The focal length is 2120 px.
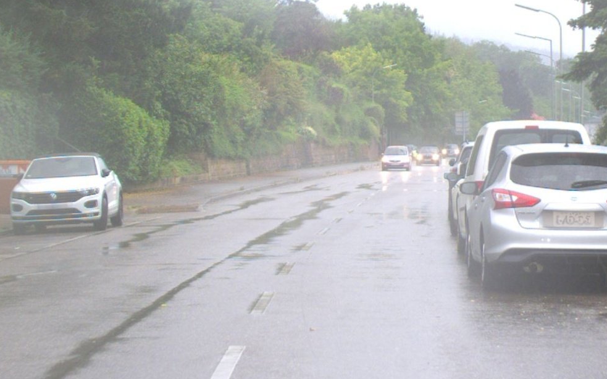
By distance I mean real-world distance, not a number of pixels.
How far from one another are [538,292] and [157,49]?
157ft

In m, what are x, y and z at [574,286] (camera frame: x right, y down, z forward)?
(2.75, 0.97, 21.42)

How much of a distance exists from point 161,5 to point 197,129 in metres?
6.17

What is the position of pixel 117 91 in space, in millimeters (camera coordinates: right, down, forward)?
(-5574, -2916, 63479)

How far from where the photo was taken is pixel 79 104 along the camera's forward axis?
6365 centimetres

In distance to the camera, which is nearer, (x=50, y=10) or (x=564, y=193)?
(x=564, y=193)

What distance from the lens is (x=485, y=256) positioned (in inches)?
962

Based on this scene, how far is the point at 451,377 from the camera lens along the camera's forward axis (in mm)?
13474

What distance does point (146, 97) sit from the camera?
211 ft

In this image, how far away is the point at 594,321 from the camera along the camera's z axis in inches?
828

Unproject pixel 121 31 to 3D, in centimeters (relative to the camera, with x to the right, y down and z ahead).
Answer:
(-566, -487, 6564)

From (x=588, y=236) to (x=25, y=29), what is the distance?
4362 cm

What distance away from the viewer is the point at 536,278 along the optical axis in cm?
2108

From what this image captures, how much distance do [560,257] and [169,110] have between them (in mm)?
47349

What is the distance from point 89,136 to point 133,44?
12.0 ft

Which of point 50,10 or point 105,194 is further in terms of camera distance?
point 50,10

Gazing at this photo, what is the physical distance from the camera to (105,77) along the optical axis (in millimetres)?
63686

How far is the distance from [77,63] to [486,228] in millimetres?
39470

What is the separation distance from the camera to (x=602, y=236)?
20969mm

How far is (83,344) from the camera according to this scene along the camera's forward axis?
15.6 m

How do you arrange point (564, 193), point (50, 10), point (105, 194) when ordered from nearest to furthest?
1. point (564, 193)
2. point (105, 194)
3. point (50, 10)

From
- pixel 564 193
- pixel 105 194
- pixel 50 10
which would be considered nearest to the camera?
pixel 564 193
